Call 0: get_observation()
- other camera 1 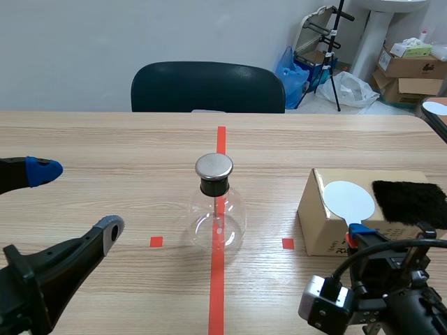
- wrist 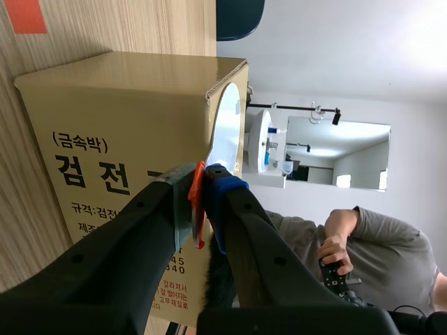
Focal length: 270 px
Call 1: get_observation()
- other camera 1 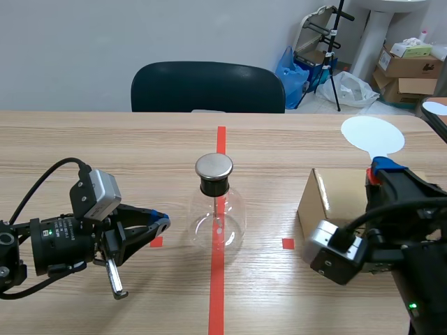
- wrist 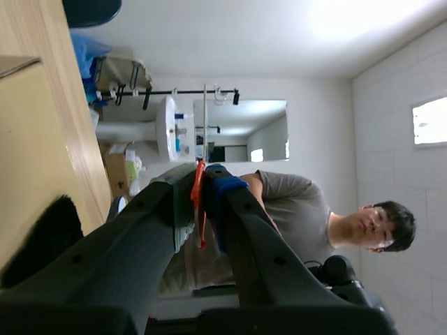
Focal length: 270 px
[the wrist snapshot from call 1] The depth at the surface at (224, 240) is 0.103 m.
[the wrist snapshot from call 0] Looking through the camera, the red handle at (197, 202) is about 0.090 m away.
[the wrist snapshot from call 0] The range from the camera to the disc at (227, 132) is 0.150 m.
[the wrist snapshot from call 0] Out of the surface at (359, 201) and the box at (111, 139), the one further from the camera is the surface at (359, 201).
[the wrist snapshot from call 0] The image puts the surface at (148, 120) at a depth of 0.125 m.
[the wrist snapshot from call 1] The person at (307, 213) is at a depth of 0.978 m.
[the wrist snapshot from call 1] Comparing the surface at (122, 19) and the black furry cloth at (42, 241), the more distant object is the surface at (122, 19).
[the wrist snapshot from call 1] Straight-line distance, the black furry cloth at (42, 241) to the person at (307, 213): 0.918 m.
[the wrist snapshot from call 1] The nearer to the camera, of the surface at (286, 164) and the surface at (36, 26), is the surface at (36, 26).
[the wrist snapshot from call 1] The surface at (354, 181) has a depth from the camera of 2.481 m.
